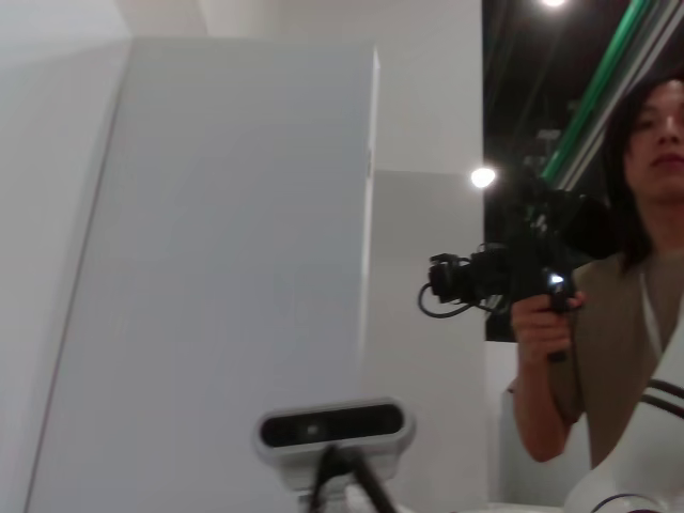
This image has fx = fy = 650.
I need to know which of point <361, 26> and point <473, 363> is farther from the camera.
point <361, 26>
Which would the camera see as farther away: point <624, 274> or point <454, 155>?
point <454, 155>
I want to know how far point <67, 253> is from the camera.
85.7 centimeters
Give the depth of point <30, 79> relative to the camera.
76.1 centimeters
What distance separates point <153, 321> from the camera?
86.2 centimeters
